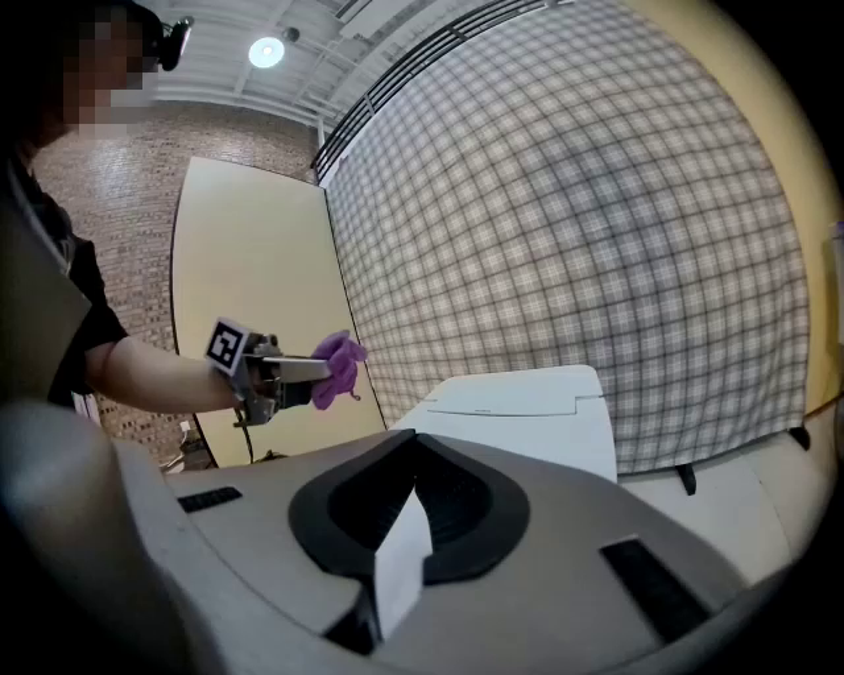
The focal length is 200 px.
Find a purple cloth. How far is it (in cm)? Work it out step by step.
Pixel: (338, 348)
Opposite edges: (338, 394), (340, 330)
Size in pixels = sqrt((340 - 338)**2 + (394 - 330)**2) = 64 px
Actual size ~ 9.2 cm
Distance = focal length * actual size / size in pixels = 200 * 9.2 / 64 = 28.7 cm
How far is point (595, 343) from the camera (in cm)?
43.7
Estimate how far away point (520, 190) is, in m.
0.47
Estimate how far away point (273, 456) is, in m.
0.46
